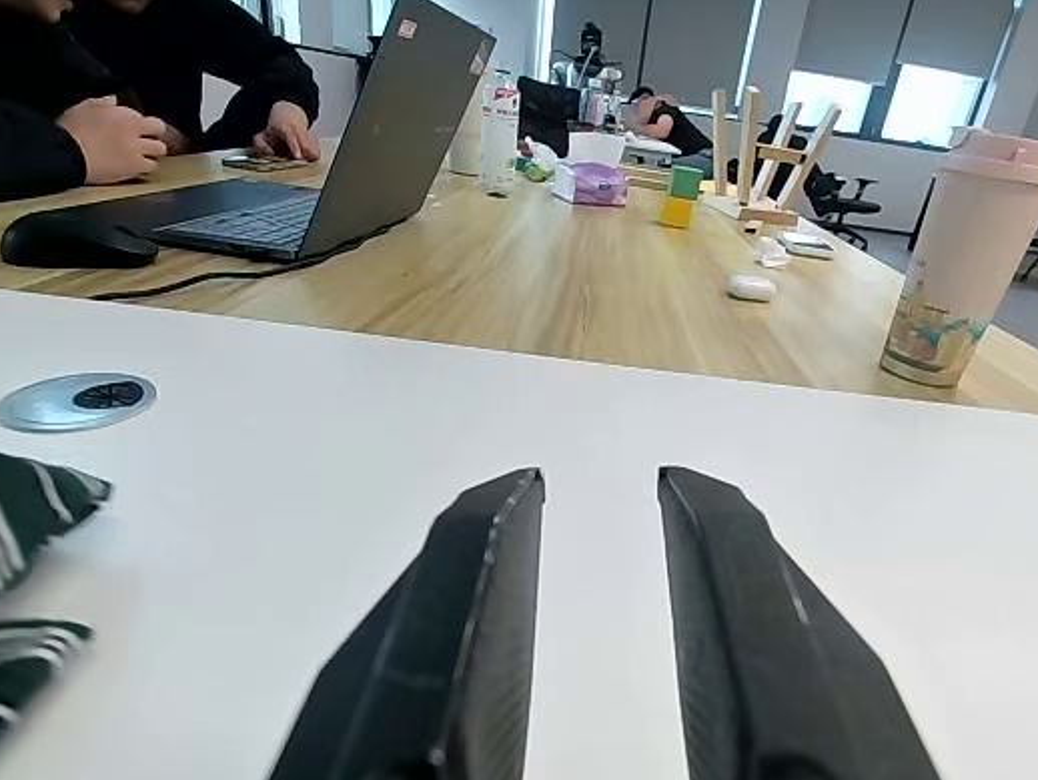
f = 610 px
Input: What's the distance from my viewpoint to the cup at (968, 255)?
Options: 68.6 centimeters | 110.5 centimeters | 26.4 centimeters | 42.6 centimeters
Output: 42.6 centimeters
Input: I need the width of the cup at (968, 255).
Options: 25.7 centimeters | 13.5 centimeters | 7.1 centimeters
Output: 7.1 centimeters
